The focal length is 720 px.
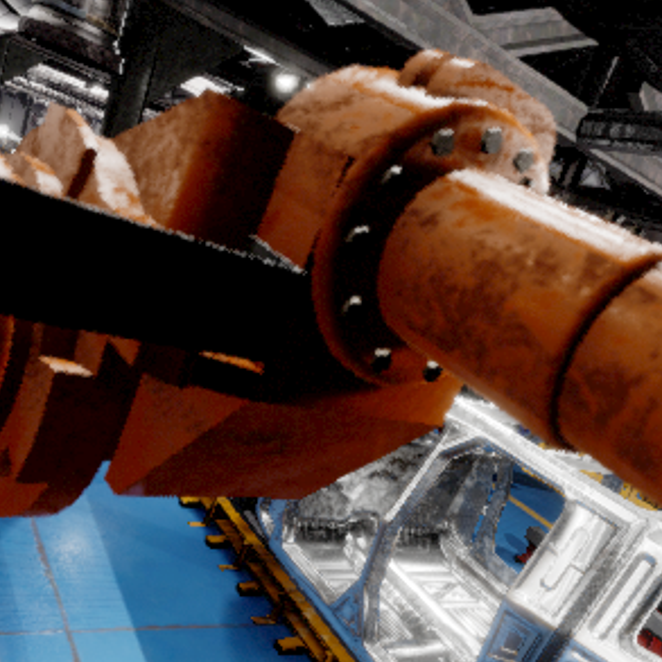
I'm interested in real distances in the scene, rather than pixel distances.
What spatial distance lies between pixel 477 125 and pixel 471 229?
0.11 meters

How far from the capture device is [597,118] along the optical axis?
4176 millimetres

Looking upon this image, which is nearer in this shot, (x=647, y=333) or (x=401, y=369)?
(x=647, y=333)

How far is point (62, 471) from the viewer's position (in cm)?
68

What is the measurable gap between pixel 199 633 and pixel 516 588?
221 centimetres

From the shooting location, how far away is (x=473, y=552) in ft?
17.5

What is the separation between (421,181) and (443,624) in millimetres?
4120

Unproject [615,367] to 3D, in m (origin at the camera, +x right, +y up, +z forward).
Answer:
(0.18, -0.02, 0.43)

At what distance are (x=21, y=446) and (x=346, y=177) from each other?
0.37 meters

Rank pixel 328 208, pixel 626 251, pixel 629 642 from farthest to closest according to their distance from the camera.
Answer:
1. pixel 629 642
2. pixel 328 208
3. pixel 626 251

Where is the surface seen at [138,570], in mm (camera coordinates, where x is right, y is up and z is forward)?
(-1232, -1579, 4690)

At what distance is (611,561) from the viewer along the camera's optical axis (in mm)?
2547

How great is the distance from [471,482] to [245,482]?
4962 mm

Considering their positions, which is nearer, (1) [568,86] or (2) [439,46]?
(2) [439,46]

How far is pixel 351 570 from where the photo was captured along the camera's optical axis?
4.81m

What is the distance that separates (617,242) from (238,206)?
1.04 ft

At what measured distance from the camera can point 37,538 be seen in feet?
15.5

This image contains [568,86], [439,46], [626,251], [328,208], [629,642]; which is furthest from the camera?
[568,86]

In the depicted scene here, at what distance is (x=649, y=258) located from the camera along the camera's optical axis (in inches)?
18.1

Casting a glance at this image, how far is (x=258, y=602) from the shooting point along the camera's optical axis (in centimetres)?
472

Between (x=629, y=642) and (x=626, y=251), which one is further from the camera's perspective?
(x=629, y=642)

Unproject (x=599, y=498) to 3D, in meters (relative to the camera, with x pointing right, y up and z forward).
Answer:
(1.08, -0.67, 2.73)

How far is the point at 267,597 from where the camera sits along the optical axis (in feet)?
15.8
